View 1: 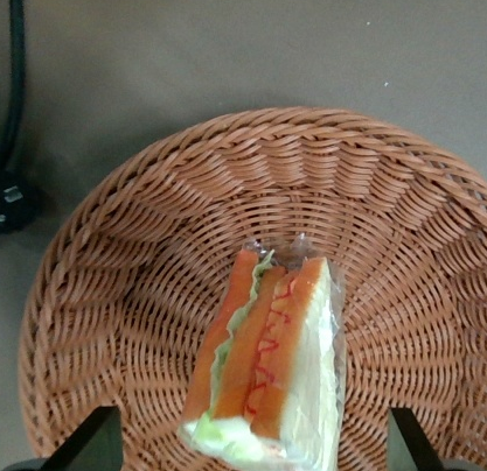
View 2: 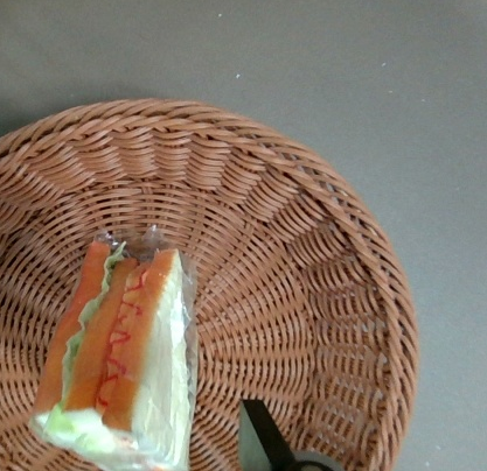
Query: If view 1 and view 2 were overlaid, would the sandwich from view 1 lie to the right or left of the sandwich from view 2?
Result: right
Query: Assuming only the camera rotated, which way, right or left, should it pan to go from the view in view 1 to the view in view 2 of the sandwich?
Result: right
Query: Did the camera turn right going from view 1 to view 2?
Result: yes
